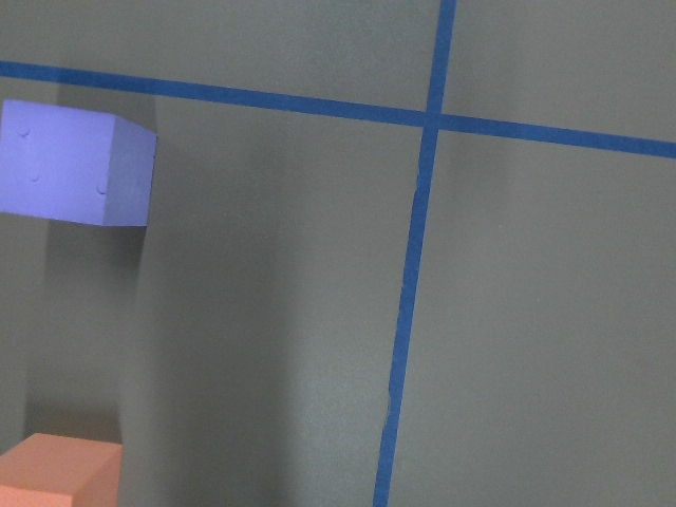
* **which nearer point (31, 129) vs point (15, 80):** Point (31, 129).
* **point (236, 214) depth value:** 324mm.
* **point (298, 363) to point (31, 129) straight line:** 209mm.
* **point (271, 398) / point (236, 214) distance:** 127mm.
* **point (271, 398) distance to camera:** 331mm.
